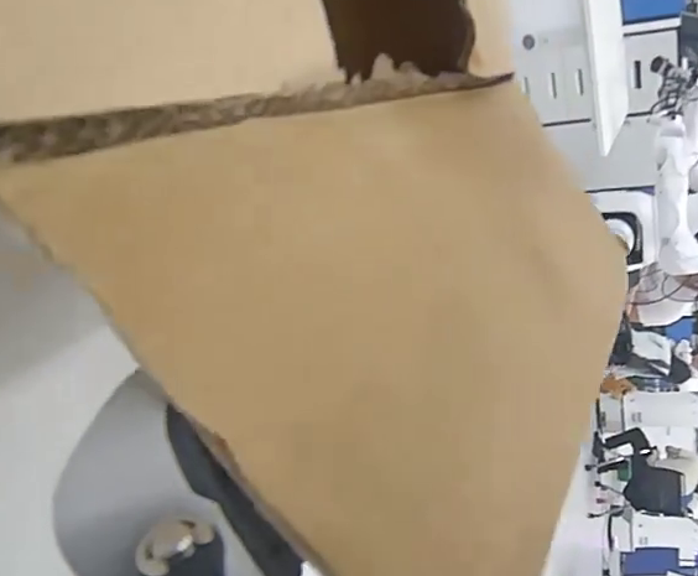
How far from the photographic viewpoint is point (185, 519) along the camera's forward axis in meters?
0.083

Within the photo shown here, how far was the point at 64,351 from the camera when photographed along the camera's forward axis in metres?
0.283

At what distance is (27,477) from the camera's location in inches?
10.38

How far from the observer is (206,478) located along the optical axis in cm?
9.5

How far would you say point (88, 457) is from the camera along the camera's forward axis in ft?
0.300

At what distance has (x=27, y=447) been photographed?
26.6 centimetres

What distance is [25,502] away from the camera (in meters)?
0.261
